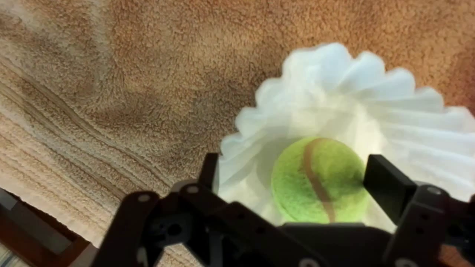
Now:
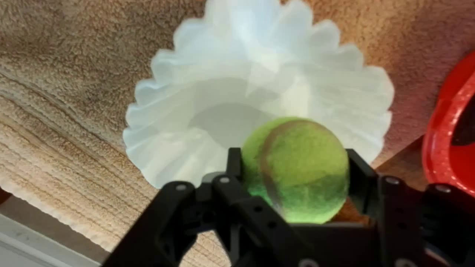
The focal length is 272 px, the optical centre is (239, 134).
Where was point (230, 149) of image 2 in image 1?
moved
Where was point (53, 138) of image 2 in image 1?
hidden
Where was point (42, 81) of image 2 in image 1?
[134, 145]
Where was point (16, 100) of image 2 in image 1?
[112, 163]
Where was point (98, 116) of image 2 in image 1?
[179, 173]
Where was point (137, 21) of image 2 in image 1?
[213, 87]
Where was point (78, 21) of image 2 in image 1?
[166, 92]
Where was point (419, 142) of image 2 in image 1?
out of view
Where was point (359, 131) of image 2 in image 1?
[448, 170]
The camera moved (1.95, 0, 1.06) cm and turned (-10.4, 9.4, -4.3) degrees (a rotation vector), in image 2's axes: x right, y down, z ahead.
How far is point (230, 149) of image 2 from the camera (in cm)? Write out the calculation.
Same point in image 1: it moved, so can't triangulate
Depth ≈ 15.8 cm
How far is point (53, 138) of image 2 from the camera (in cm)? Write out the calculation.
Same point in image 1: hidden, so can't triangulate
Depth ≈ 21.5 cm
